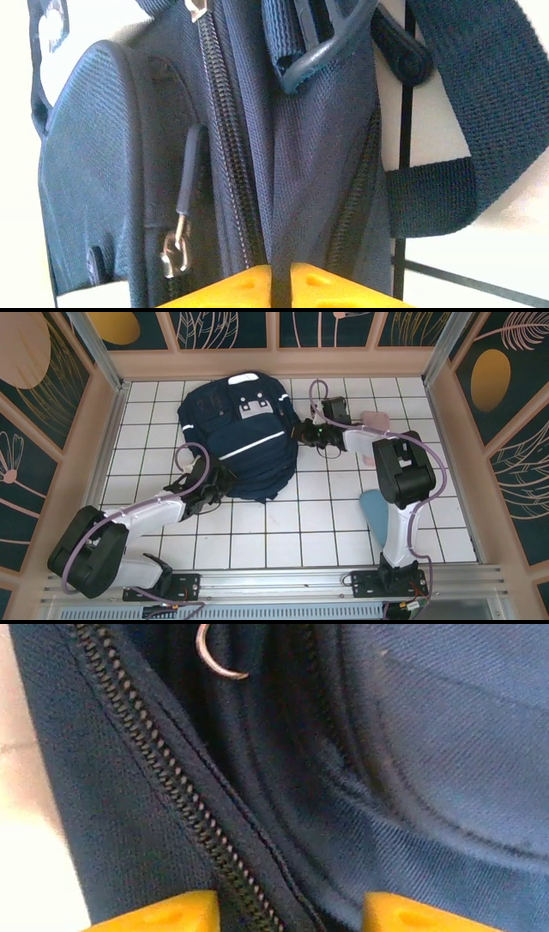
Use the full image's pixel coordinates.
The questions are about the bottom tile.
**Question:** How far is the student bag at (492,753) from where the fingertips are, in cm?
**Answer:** 5.4 cm.

